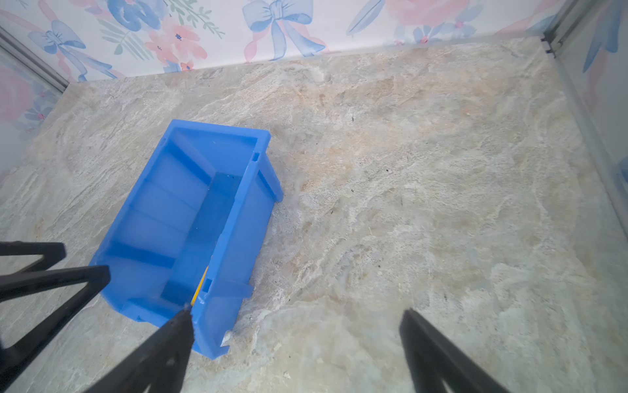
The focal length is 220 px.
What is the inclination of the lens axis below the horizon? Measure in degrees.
65 degrees.
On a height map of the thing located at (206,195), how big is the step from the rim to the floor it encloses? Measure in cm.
11 centimetres.
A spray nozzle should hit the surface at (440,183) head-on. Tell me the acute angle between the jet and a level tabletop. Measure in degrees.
90 degrees.
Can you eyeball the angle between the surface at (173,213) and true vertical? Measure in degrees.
3 degrees.
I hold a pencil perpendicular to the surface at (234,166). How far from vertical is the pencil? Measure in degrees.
89 degrees.
